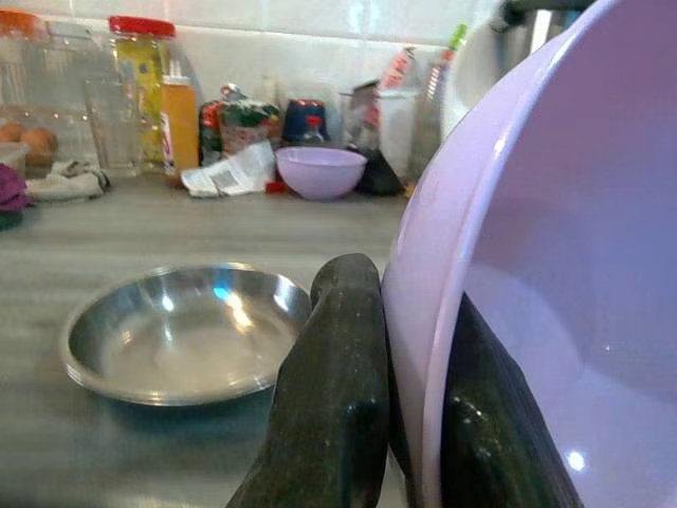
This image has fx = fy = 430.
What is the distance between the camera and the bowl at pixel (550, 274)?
13.4 centimetres
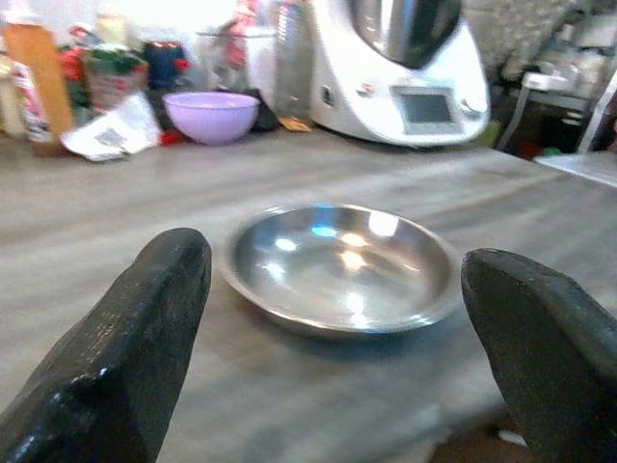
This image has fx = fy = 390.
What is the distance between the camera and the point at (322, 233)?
31.8 centimetres
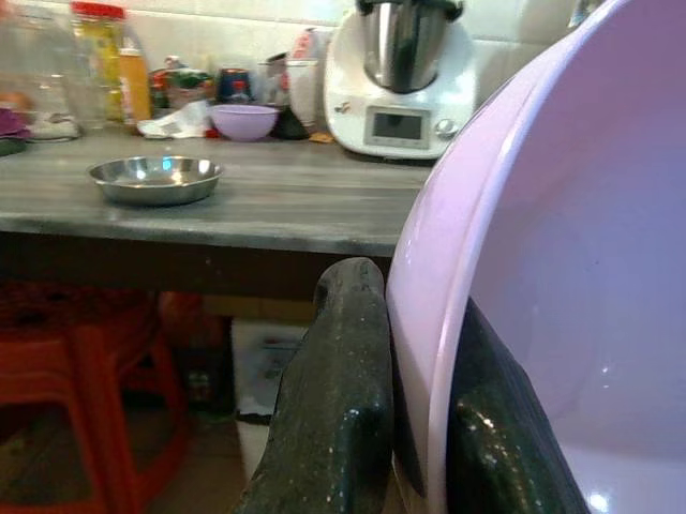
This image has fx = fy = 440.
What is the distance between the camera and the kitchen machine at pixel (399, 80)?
82.9 centimetres
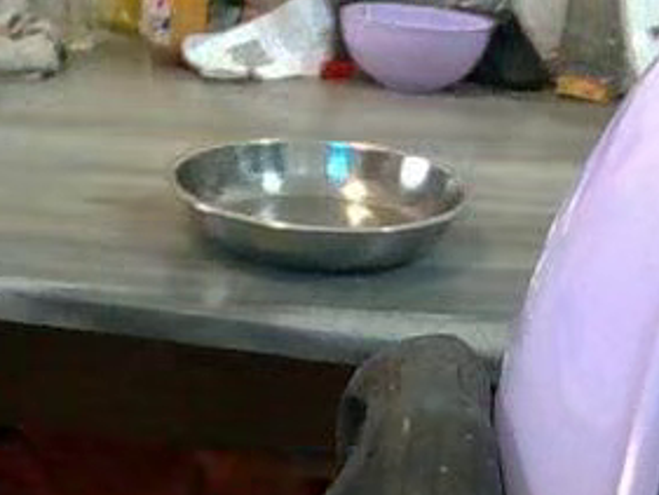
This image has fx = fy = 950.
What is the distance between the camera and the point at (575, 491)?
6.1 centimetres
